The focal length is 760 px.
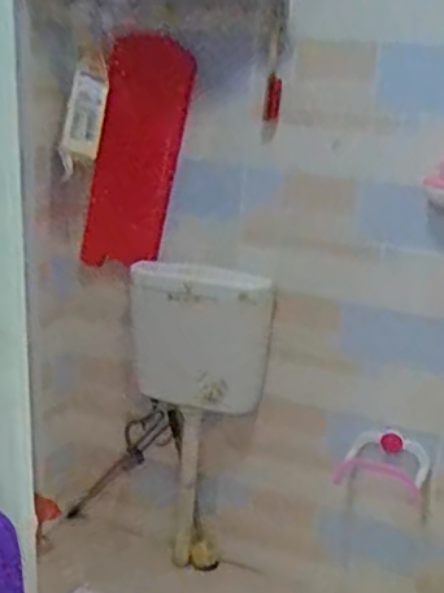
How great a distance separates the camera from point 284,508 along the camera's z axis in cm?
200.1

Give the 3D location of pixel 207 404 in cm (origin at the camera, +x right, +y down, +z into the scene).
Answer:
(-3.9, 28.4, 197.8)

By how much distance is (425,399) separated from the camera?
1.84m

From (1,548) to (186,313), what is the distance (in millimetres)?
1104

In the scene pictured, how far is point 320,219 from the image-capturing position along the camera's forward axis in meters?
1.87

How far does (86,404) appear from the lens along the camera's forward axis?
2.04 meters

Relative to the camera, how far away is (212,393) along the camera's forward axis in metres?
1.96

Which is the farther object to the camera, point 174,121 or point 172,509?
point 172,509

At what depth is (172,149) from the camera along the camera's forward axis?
1.83 m

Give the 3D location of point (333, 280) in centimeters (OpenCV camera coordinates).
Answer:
(27.3, -3.5, 188.8)

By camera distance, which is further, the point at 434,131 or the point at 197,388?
the point at 197,388

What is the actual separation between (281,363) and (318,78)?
0.66 m

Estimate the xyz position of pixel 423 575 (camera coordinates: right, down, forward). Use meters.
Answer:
(0.519, 0.714, 1.863)

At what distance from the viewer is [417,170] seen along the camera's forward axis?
5.850 feet

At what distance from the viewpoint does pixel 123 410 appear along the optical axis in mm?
2057

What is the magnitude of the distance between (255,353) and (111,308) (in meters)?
0.38

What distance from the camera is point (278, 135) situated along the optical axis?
5.975 ft

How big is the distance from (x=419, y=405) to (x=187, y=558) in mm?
787

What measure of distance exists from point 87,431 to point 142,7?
1.06 meters

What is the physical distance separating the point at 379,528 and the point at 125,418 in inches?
29.20
